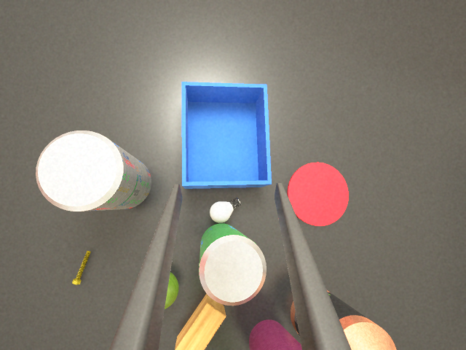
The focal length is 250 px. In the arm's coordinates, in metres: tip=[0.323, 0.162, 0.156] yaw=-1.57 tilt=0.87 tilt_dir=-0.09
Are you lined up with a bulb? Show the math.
Bulb: at (223, 210)
Where the gripper would land if lowered vertically: (212, 199)
Gap right in the image ≈ 0.013 m
Gap up in the image ≈ -0.014 m
Image right, in the arm's axes = (cos(yaw), sin(yaw)) = (cos(-1.57), sin(-1.57)) = (0.001, -1.000)
Image up, in the arm's axes = (-sin(yaw), cos(yaw)) = (1.000, 0.001)
Move = gap right × image right + gap up × image up = 0.013 × (0.001, -1.000) + (-0.014) × (1.000, 0.001) = (-0.014, -0.013) m
Target = tip + move = (0.323, 0.162) + (-0.014, -0.013) = (0.309, 0.149) m
Length of the move = √((-0.014)² + (-0.013)²) = 0.019 m
Lined up (within 0.02 m)? 0.019 < 0.02, so yes
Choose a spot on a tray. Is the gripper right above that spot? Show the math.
Tray: at (225, 135)
Where the gripper would land if lowered vertically: (212, 199)
Gap right in the image ≈ 0.018 m
Gap up in the image ≈ 0.085 m
Image right, in the arm's axes = (cos(yaw), sin(yaw)) = (cos(-1.57), sin(-1.57)) = (0.001, -1.000)
Image up, in the arm's axes = (-sin(yaw), cos(yaw)) = (1.000, 0.001)
Move = gap right × image right + gap up × image up = 0.018 × (0.001, -1.000) + 0.085 × (1.000, 0.001) = (0.085, -0.018) m
Target = tip + move = (0.323, 0.162) + (0.085, -0.018) = (0.408, 0.144) m
Length of the move = √(0.085² + (-0.018)²) = 0.087 m
Lined up (within 0.02 m)? 0.087 ≥ 0.02, so no
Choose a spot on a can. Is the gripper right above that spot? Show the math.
Can: at (230, 265)
Where the gripper would land if lowered vertically: (212, 199)
Gap right in the image ≈ 0.008 m
Gap up in the image ≈ -0.054 m
Image right, in the arm's axes = (cos(yaw), sin(yaw)) = (cos(-1.57), sin(-1.57)) = (0.001, -1.000)
Image up, in the arm's axes = (-sin(yaw), cos(yaw)) = (1.000, 0.001)
Move = gap right × image right + gap up × image up = 0.008 × (0.001, -1.000) + (-0.054) × (1.000, 0.001) = (-0.054, -0.008) m
Target = tip + move = (0.323, 0.162) + (-0.054, -0.008) = (0.269, 0.154) m
Length of the move = √((-0.054)² + (-0.008)²) = 0.055 m
Lined up (within 0.02 m)? 0.055 ≥ 0.02, so no
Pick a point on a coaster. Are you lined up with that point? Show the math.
Coaster: at (318, 194)
Where the gripper would land if lowered vertically: (212, 199)
Gap right in the image ≈ 0.146 m
Gap up in the image ≈ 0.005 m
Image right, in the arm's axes = (cos(yaw), sin(yaw)) = (cos(-1.57), sin(-1.57)) = (0.001, -1.000)
Image up, in the arm's axes = (-sin(yaw), cos(yaw)) = (1.000, 0.001)
Move = gap right × image right + gap up × image up = 0.146 × (0.001, -1.000) + 0.005 × (1.000, 0.001) = (0.005, -0.146) m
Target = tip + move = (0.323, 0.162) + (0.005, -0.146) = (0.328, 0.016) m
Length of the move = √(0.005² + (-0.146)²) = 0.146 m
Lined up (within 0.02 m)? 0.146 ≥ 0.02, so no
